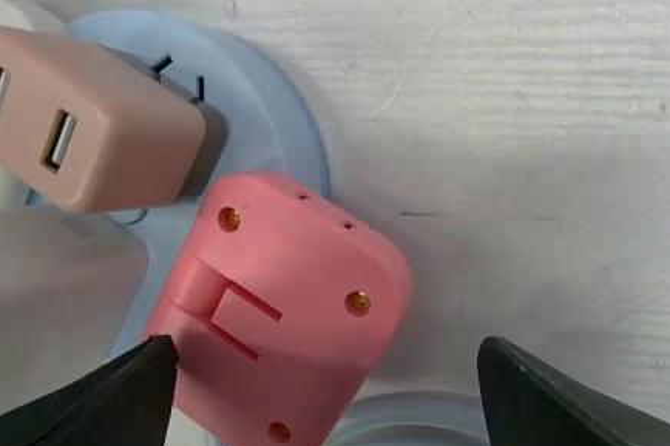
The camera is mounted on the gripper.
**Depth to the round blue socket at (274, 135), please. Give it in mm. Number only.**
152

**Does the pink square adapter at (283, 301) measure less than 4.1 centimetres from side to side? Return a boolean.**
false

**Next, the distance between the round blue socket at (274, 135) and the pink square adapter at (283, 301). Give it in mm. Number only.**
43

